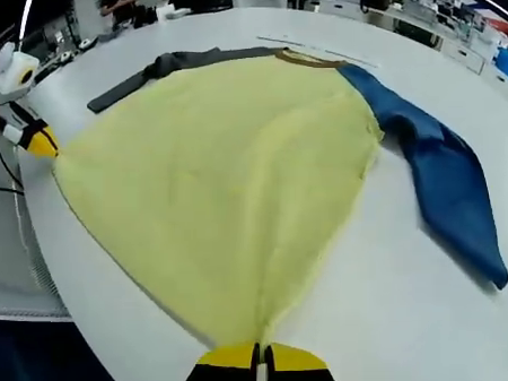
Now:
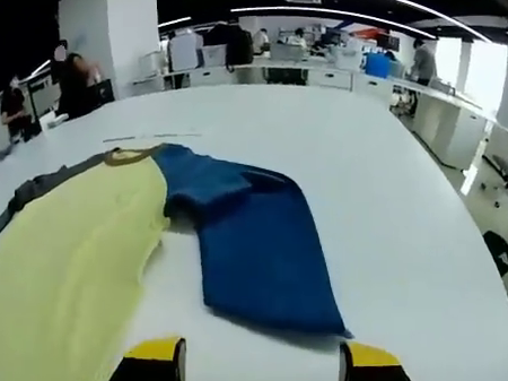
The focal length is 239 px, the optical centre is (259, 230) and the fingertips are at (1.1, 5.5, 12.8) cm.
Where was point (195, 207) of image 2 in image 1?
[414, 134]
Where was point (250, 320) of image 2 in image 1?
[452, 249]
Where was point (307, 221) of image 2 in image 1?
[483, 189]
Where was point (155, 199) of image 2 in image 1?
[359, 109]
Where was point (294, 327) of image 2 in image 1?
[479, 264]
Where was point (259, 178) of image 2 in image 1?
[448, 132]
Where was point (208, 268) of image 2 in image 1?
[425, 192]
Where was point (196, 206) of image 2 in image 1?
[415, 134]
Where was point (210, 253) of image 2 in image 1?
[425, 181]
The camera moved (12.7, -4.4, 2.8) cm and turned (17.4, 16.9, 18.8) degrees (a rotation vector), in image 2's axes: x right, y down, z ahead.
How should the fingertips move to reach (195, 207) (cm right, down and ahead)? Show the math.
In image 1: (414, 134)
Lens distortion: too large to triangulate
Depth by eye ≈ 23.4 cm
Right of the camera ≈ -6.4 cm
Down from the camera ≈ -2.4 cm
From the fingertips = (right, down, depth) − fingertips = (-6.4, -2.4, 23.4) − (1.1, 5.5, 12.8) = (-7.5, -7.9, 10.6) cm
Would closing now pinch that exact spot? no
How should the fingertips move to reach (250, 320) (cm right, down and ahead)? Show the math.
In image 1: (452, 249)
Lens distortion: too large to triangulate
Depth by eye ≈ 16.6 cm
Right of the camera ≈ -0.7 cm
Down from the camera ≈ 6.5 cm
From the fingertips = (right, down, depth) − fingertips = (-0.7, 6.5, 16.6) − (1.1, 5.5, 12.8) = (-1.8, 1.0, 3.8) cm
Would closing now pinch that exact spot? no
